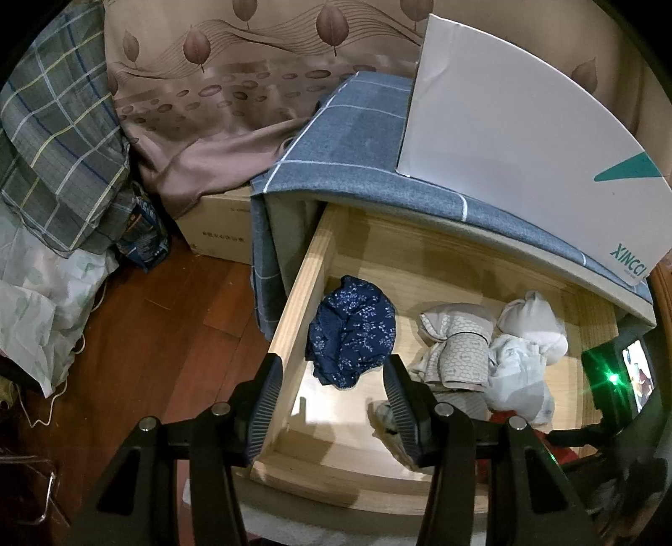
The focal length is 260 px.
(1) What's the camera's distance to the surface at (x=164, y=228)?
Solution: The camera is 643 mm from the surface at (x=164, y=228).
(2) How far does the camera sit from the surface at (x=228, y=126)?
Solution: The depth is 475 mm.
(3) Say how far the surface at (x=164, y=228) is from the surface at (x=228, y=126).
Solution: About 368 mm apart.
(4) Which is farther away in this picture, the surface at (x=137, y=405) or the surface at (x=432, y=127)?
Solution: The more distant is the surface at (x=137, y=405).
